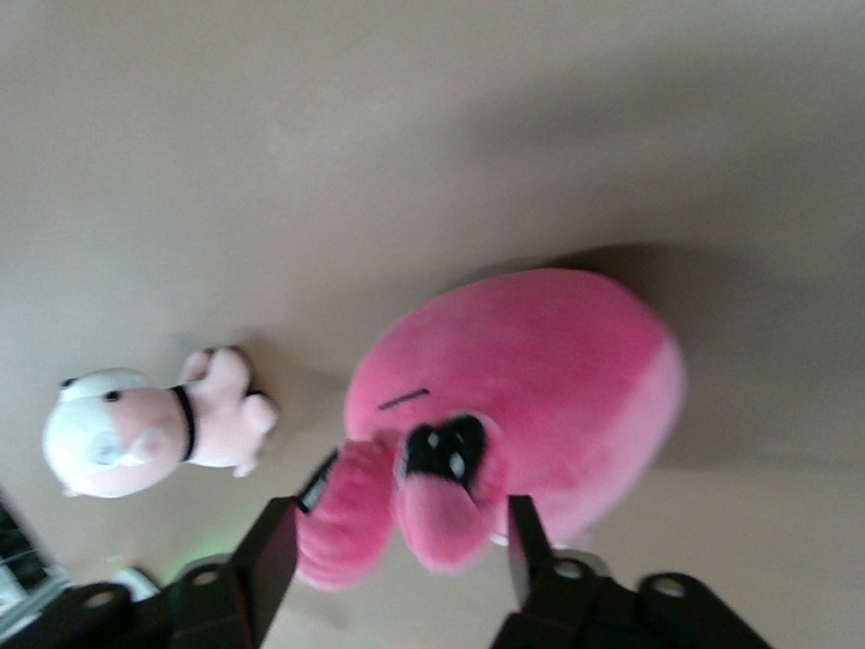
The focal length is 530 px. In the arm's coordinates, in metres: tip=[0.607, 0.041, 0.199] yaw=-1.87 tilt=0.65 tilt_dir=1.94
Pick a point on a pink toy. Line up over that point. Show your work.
Pink toy: pixel (535, 381)
Spot straight below the gripper: (408, 508)
Gap right in the image ≈ 0.016 m
Gap up in the image ≈ 0.013 m
Image right, in the arm's axes = (cos(yaw), sin(yaw)) = (cos(-1.87), sin(-1.87)) = (-0.295, -0.956)
Image up, in the arm's axes = (-sin(yaw), cos(yaw)) = (0.956, -0.295)
Move = gap right * image right + gap up * image up = 0.016 * (-0.295, -0.956) + 0.013 * (0.956, -0.295) = (0.008, -0.019) m
Goal = tip + move = (0.607, 0.041) + (0.008, -0.019) = (0.615, 0.022) m
Distance to move = sqrt(0.008^2 + (-0.019)^2) = 0.021 m
Lined up to begin with (within 0.02 m)? 0.021 >= 0.02, so no
